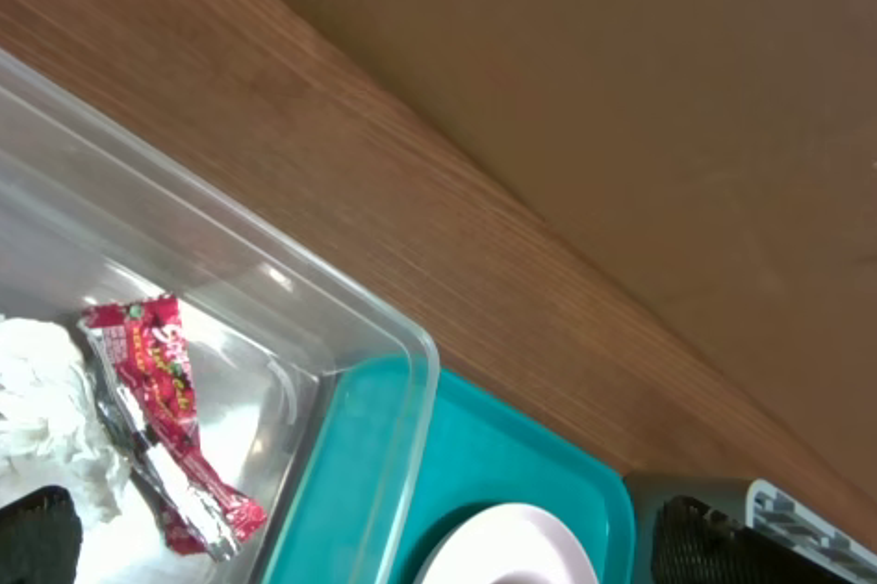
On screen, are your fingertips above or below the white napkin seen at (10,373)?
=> Below.
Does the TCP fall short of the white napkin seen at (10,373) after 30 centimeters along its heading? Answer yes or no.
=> No.
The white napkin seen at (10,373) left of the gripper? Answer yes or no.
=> Yes.
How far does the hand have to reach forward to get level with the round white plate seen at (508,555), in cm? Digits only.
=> 23.2
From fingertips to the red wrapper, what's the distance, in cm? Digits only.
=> 23.0
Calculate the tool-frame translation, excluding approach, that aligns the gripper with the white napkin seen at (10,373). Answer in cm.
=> 16.1 left, 7.3 down
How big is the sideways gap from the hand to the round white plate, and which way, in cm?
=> 9.9 right
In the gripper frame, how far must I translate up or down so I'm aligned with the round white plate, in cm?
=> 27.0 down
